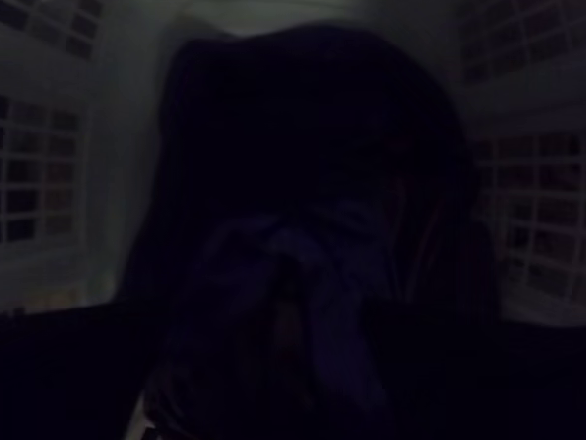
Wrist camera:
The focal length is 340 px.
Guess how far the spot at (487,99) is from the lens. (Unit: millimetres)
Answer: About 228 mm.
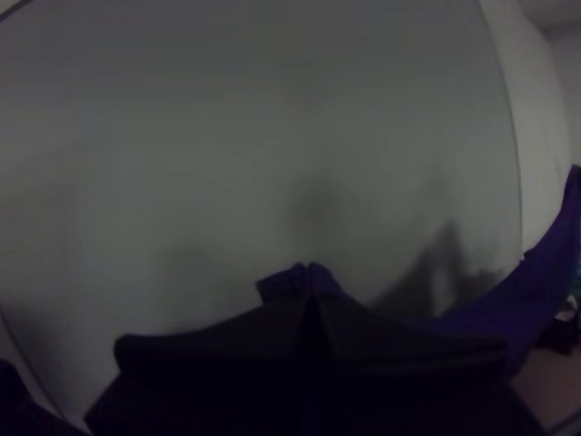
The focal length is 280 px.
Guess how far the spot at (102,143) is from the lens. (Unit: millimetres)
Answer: About 517 mm.
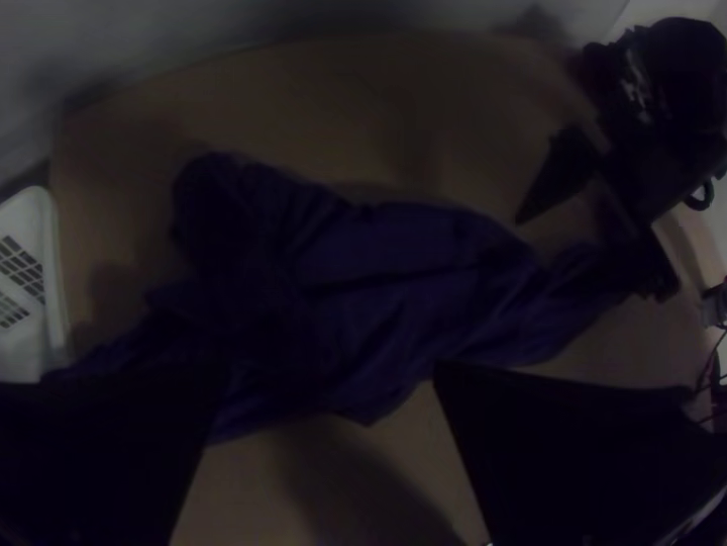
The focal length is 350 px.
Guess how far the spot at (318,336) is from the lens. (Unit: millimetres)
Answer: About 243 mm.
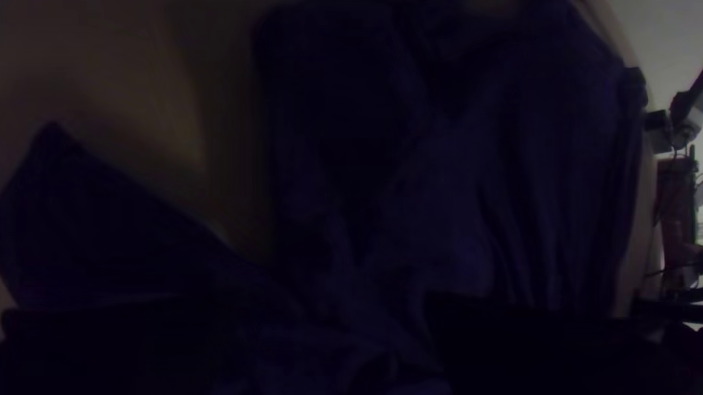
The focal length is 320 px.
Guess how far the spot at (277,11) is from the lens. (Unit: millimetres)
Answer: About 148 mm.
